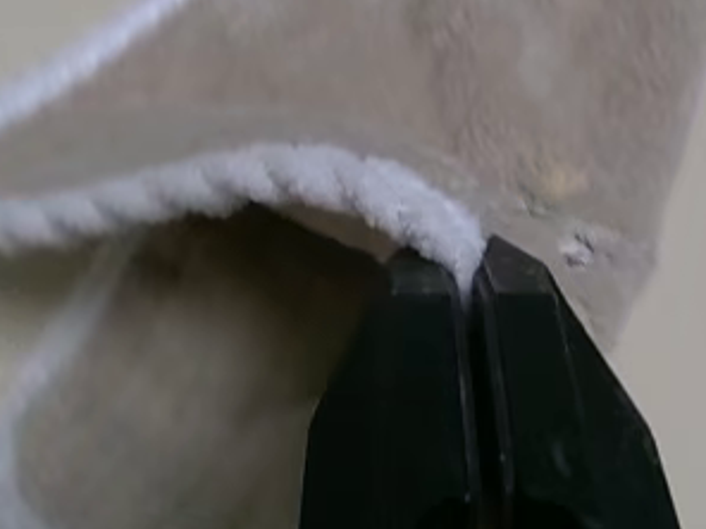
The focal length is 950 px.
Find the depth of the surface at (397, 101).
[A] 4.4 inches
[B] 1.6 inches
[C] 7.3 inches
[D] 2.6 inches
[C] 7.3 inches

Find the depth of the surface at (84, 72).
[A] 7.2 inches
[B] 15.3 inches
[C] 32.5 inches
[A] 7.2 inches

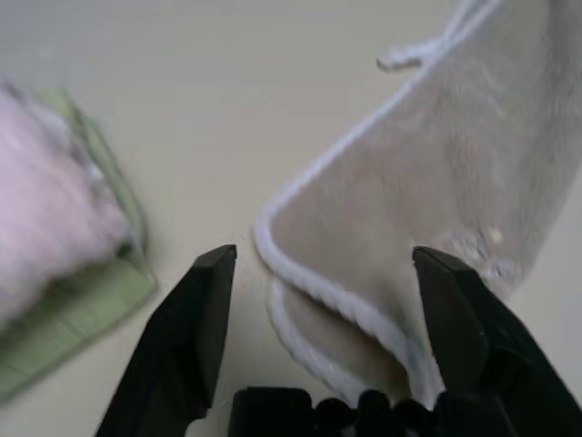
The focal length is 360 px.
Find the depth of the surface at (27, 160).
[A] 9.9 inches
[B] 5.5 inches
[B] 5.5 inches

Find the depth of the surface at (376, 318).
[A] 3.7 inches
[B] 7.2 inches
[B] 7.2 inches

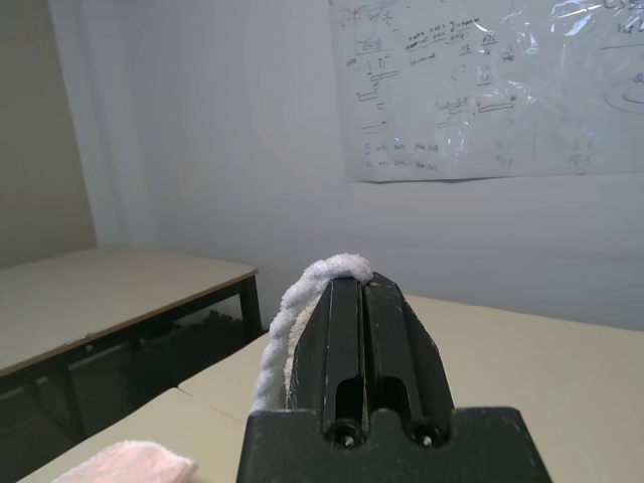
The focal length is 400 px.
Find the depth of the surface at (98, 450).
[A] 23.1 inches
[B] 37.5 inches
[A] 23.1 inches

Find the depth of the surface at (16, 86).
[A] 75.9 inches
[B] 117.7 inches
[A] 75.9 inches

